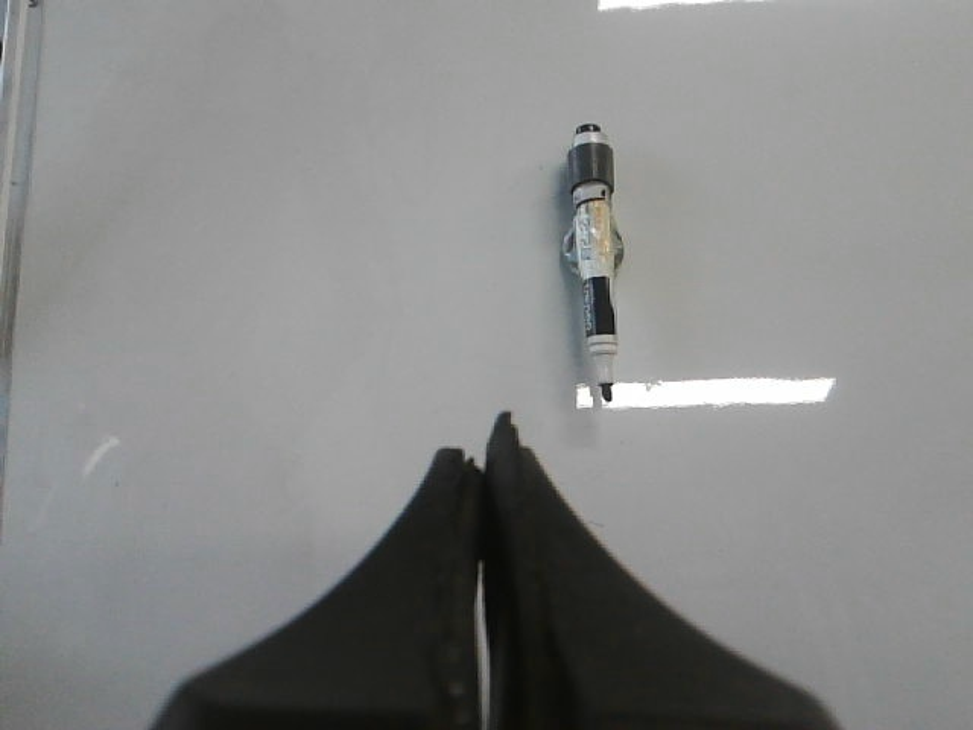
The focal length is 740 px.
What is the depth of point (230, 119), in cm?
40.6
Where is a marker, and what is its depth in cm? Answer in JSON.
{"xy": [593, 242], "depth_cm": 35.6}
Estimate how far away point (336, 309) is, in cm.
38.2
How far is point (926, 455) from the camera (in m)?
0.35
